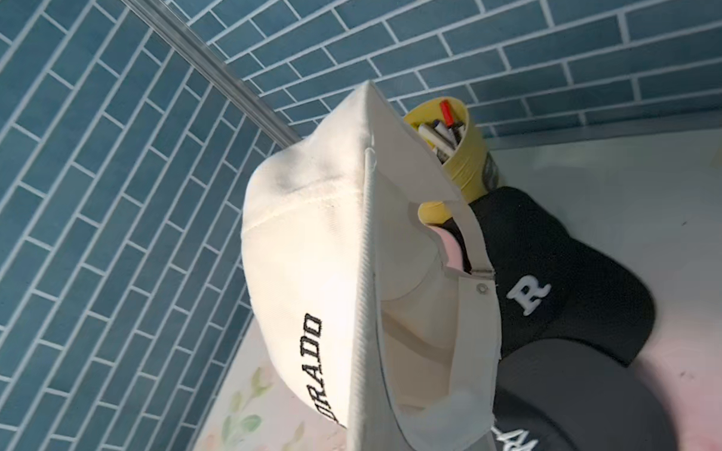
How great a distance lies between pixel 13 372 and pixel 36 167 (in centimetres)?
29.5

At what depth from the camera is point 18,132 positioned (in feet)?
1.941

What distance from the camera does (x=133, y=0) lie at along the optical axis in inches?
27.33

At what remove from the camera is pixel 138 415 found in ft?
2.298

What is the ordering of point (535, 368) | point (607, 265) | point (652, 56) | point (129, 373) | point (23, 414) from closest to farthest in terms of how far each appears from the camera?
point (535, 368) < point (607, 265) < point (652, 56) < point (23, 414) < point (129, 373)

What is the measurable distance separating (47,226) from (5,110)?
0.532 ft

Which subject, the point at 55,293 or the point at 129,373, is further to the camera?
the point at 129,373

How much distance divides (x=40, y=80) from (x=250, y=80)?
335 mm

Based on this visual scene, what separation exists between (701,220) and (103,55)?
0.841 metres

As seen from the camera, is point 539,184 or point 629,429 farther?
point 539,184

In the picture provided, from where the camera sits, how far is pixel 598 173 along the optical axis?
50.0 cm

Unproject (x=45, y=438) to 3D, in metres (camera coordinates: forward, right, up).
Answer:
(0.601, -0.516, -0.326)

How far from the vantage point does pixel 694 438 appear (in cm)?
32.8

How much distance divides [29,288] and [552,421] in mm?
726

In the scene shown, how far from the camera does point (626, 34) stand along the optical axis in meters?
0.453

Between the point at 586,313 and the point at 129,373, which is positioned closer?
the point at 586,313

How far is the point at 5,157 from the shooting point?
1.901ft

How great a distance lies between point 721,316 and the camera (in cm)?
36.1

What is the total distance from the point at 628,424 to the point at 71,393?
2.543 ft

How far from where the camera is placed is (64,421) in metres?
0.619

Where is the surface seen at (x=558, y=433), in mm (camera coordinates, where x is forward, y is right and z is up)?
(339, 169, -168)

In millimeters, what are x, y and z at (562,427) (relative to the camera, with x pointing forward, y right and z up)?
(341, 174, -164)

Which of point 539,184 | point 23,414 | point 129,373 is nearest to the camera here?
point 539,184
